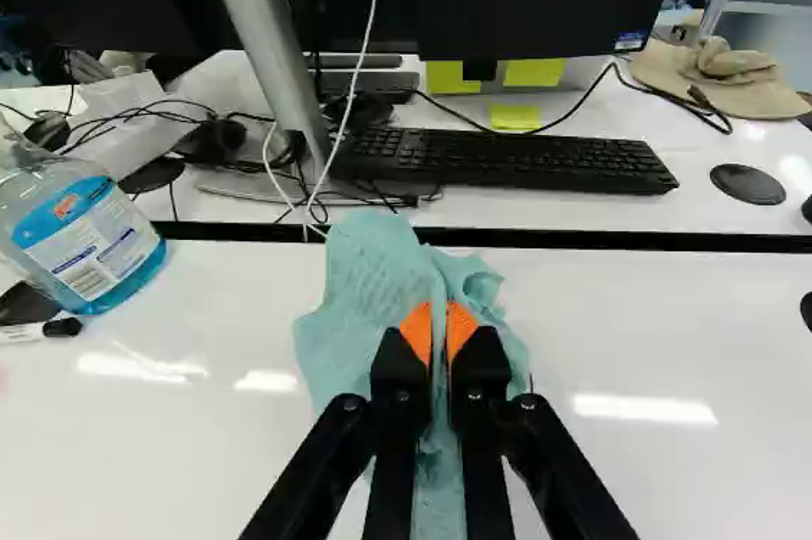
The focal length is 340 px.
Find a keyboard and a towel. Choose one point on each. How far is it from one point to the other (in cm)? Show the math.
Keyboard: at (500, 161), depth ≈ 44.7 cm
Towel: at (362, 296), depth ≈ 19.0 cm
Gap in the image plane ≈ 19.3 cm
Depth gap = 44.7 − 19.0 = 25.7 cm
Straight-line distance = √(gap in the image plane² + depth gap²) = √(19.3² + 25.7²) = 32.1 cm
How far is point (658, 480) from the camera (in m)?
0.238
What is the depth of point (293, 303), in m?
0.345
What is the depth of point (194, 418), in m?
0.272
